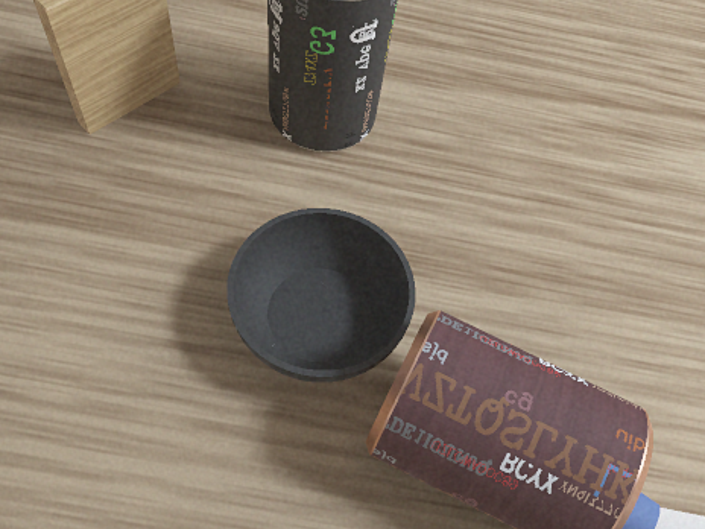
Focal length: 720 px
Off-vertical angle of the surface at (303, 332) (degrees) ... 90 degrees
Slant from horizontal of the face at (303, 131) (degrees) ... 90 degrees
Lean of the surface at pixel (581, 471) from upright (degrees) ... 67 degrees
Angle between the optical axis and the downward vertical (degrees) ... 29 degrees
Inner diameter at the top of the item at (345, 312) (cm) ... 8.7 centimeters
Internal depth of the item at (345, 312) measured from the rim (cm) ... 3.1 centimeters
